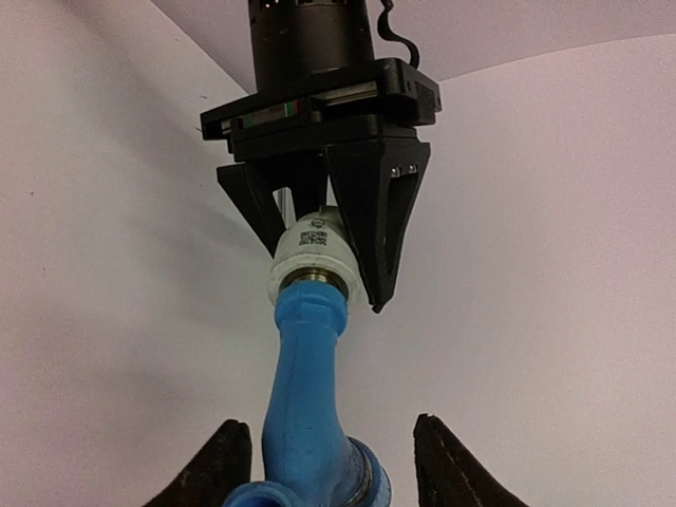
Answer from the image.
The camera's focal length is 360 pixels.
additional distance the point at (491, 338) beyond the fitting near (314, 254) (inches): 11.8
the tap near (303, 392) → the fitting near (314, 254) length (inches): 2.2
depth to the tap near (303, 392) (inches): 3.7
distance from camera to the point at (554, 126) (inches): 18.8
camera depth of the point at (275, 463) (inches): 3.1
